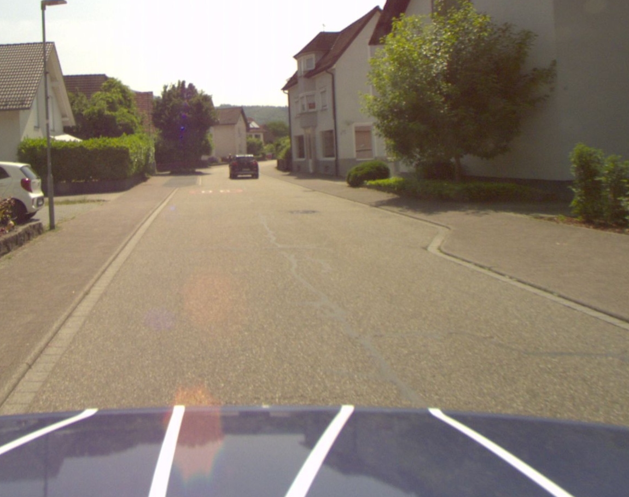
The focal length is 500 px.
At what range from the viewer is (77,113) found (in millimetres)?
33066

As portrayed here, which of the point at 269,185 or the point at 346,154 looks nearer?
the point at 269,185

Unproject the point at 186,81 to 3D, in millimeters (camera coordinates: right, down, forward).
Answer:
(-11327, -14771, 41918)

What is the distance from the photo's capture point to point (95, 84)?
3867 cm

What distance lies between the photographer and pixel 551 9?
568 inches

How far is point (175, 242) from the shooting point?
31.1 ft

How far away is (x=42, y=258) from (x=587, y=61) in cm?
1448

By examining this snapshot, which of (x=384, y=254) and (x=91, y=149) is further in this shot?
(x=91, y=149)

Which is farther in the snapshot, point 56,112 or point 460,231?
point 56,112

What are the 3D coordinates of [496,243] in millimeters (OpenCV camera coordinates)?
(2859, -173, 9589)

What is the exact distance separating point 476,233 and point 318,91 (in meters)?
24.4

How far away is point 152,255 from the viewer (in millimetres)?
8113

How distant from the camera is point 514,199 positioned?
587 inches

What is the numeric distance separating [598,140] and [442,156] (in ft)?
12.8

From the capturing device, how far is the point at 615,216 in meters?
10.9

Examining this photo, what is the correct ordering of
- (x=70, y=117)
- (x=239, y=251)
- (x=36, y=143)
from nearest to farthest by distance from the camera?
(x=239, y=251) < (x=36, y=143) < (x=70, y=117)

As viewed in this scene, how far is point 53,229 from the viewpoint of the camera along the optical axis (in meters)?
9.74

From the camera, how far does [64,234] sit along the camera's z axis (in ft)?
32.2

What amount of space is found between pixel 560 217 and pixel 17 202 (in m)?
11.9

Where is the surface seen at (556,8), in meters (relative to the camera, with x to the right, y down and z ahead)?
(6.12, -6.37, 14.33)

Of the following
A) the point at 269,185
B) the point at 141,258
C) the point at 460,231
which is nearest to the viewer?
the point at 141,258

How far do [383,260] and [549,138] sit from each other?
30.5 feet

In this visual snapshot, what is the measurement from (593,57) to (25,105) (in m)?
21.1
